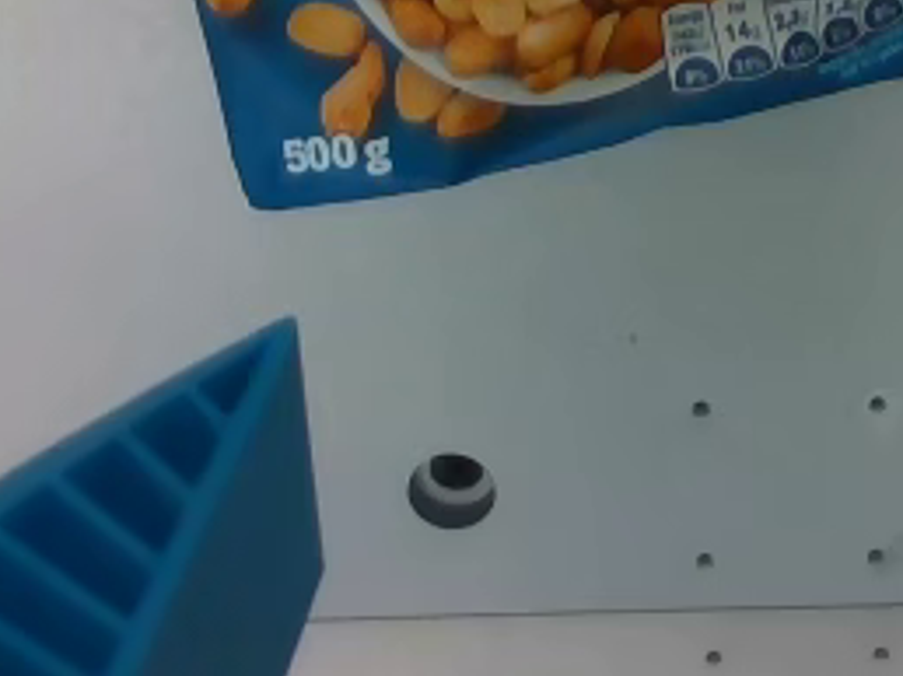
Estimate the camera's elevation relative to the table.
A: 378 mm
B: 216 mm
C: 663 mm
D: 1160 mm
A: 378 mm
